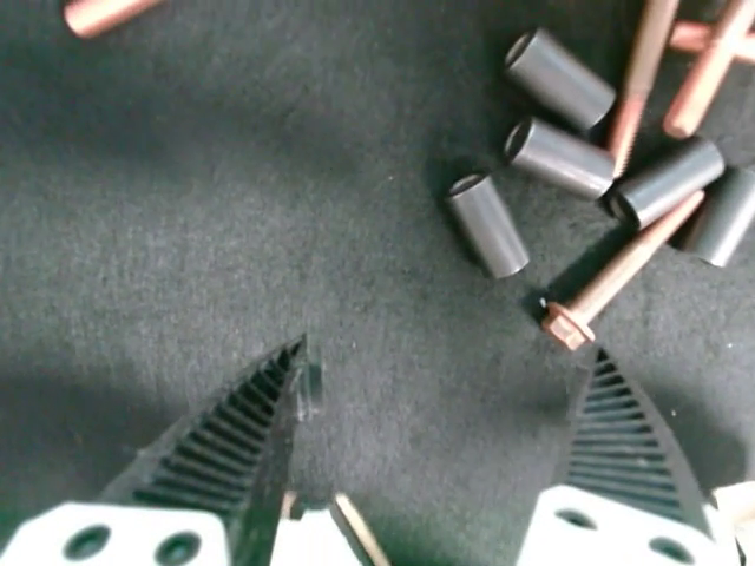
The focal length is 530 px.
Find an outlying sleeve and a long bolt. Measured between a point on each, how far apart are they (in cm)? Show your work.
Outlying sleeve: pixel (488, 225), depth ≈ 17.5 cm
Long bolt: pixel (623, 270), depth ≈ 18.7 cm
Offset in the image plane ≈ 5.2 cm
Depth offset = 18.7 − 17.5 = 1.2 cm
Straight-line distance = √(offset in the image plane² + depth offset²) = √(5.2² + 1.2²) = 5.3 cm
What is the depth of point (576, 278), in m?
0.192
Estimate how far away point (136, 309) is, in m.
0.184
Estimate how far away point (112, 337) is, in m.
0.186
